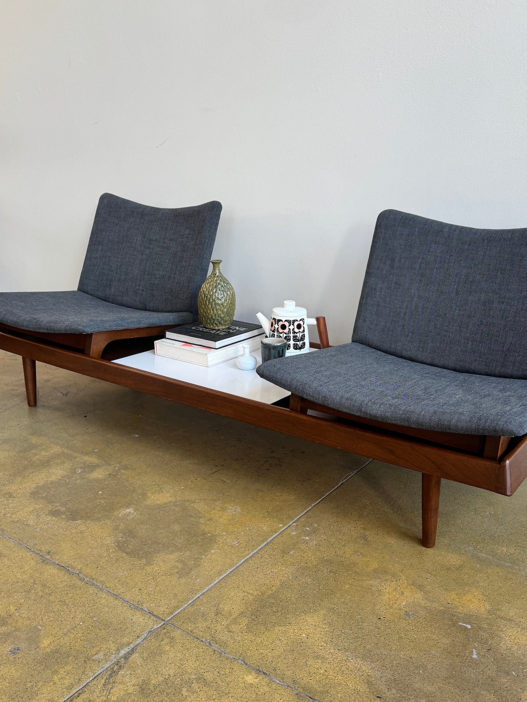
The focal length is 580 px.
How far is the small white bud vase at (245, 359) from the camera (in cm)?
196.1
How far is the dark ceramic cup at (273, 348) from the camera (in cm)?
190.8
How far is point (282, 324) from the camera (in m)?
2.010
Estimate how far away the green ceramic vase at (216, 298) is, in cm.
217.2
